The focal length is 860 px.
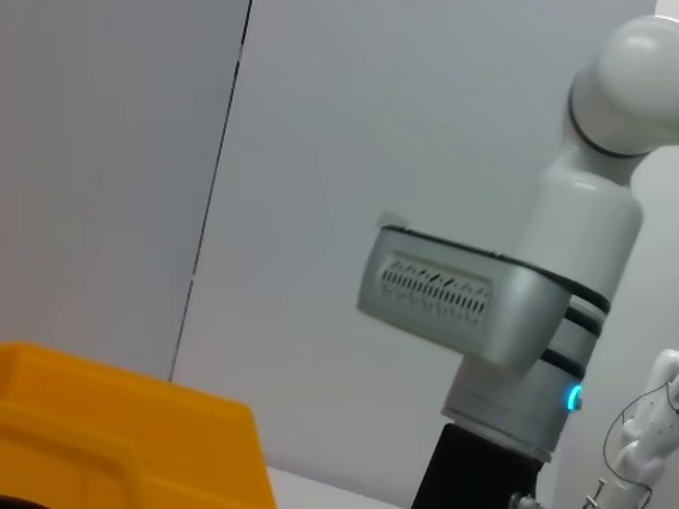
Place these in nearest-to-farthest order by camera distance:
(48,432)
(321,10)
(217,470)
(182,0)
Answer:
(48,432)
(217,470)
(182,0)
(321,10)

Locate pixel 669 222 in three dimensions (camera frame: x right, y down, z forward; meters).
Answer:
(0.848, -0.084, 2.194)

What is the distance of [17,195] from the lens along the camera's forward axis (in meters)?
0.62

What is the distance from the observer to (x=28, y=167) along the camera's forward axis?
2.035 ft

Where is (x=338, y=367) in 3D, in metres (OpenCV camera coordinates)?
(-0.001, 0.111, 0.848)

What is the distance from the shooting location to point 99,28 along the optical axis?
0.66 m

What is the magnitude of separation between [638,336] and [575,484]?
0.42 metres

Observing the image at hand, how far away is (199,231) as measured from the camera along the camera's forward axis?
880 mm

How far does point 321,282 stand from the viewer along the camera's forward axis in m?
0.85

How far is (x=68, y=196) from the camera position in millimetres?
669

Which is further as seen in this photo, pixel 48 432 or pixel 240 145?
pixel 240 145

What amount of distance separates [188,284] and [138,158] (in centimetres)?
17.6

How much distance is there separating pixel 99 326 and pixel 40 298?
0.09 meters

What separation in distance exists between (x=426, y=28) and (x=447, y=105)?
7.9 centimetres

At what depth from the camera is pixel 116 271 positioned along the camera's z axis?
2.473 ft

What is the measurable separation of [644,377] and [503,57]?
1599mm

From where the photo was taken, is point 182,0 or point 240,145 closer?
point 182,0

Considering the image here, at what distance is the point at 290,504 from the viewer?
29.50 inches

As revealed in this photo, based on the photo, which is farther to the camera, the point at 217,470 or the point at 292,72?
the point at 292,72

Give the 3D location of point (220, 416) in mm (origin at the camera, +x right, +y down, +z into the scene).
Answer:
(-76, 104, 559)

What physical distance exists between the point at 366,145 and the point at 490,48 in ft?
0.50

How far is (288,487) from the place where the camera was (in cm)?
79.6

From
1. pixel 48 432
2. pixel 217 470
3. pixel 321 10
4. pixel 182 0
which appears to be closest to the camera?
pixel 48 432
